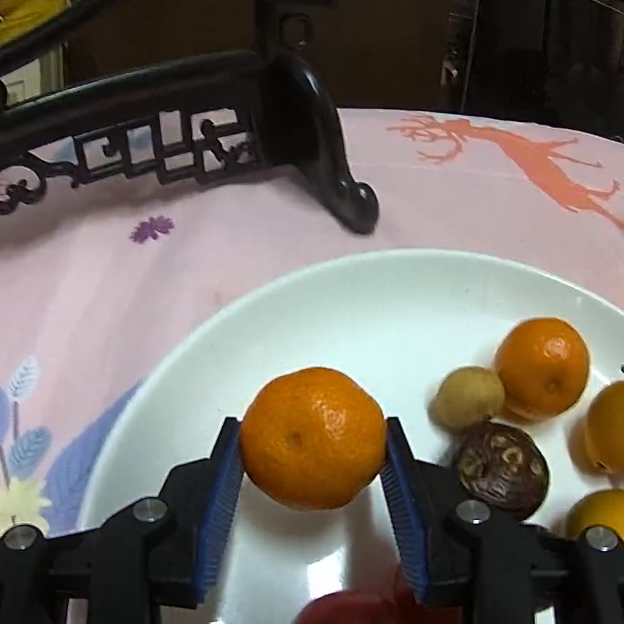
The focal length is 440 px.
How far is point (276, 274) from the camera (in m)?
0.229
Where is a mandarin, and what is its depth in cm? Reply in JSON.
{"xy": [312, 438], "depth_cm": 10.1}
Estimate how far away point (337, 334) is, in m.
0.177
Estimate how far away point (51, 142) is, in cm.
19.9
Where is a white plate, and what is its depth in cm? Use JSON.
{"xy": [380, 290], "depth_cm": 18.5}
